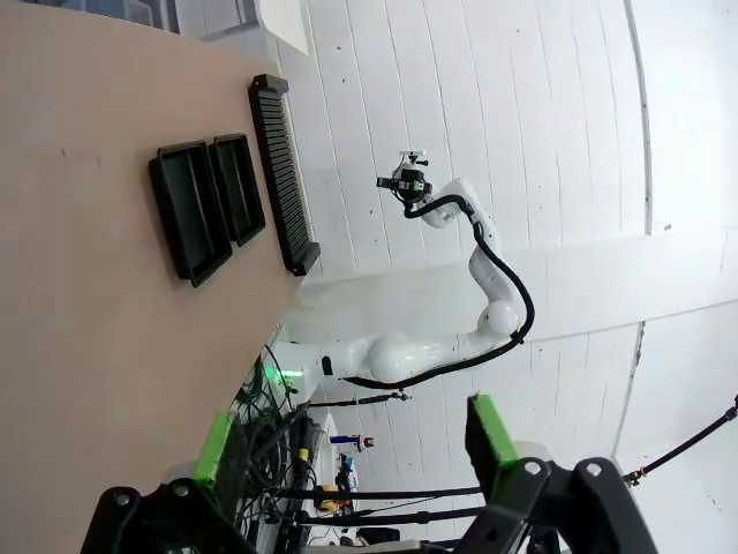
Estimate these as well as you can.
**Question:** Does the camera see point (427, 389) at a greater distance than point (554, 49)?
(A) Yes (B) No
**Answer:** (A)

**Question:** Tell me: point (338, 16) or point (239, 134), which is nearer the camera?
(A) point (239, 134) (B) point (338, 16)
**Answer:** (A)

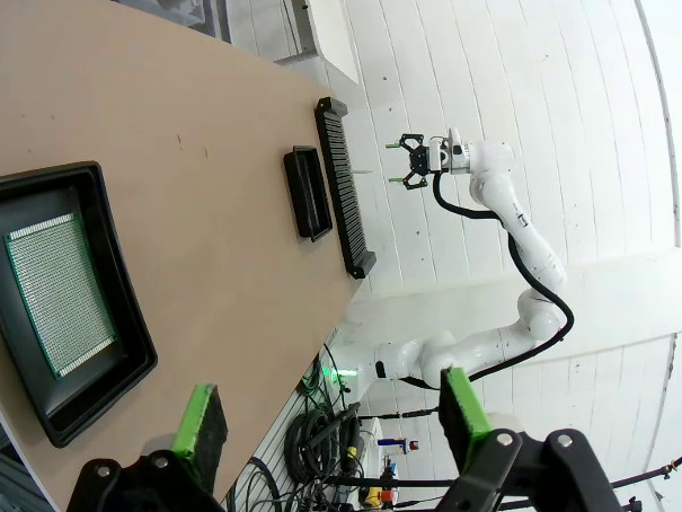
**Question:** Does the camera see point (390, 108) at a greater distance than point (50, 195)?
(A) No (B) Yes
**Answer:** (B)

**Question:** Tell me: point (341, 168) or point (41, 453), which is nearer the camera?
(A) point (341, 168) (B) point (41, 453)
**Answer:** (B)

